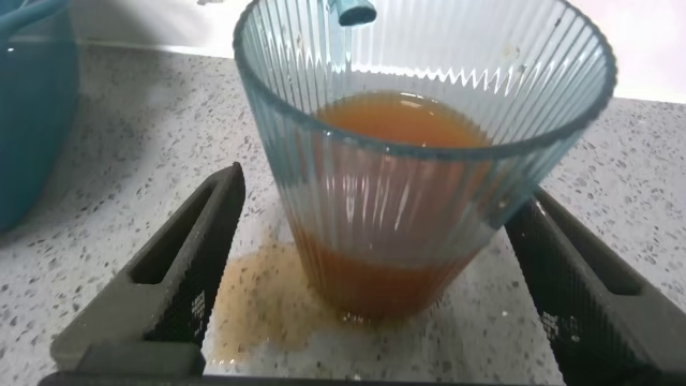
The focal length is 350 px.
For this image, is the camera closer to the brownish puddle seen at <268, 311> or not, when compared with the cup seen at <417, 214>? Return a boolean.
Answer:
false
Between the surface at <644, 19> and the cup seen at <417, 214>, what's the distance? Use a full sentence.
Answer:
In the real scene, the surface at <644, 19> and the cup seen at <417, 214> are separated by 23.8 centimeters, point to point.
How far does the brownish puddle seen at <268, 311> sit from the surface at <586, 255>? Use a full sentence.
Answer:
A straight line from the surface at <586, 255> to the brownish puddle seen at <268, 311> would be 11.5 centimeters long.
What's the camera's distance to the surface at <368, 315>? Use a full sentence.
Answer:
The depth of the surface at <368, 315> is 14.0 centimeters.
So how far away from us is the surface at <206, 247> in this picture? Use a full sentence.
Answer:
Seen from the camera, the surface at <206, 247> lies at a depth of 9.1 centimeters.
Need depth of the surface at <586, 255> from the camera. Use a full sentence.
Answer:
The photo places the surface at <586, 255> at a depth of 8.5 centimeters.
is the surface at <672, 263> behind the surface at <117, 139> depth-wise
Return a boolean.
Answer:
false
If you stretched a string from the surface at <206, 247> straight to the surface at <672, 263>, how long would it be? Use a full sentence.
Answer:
The surface at <206, 247> and the surface at <672, 263> are 20.6 centimeters apart.
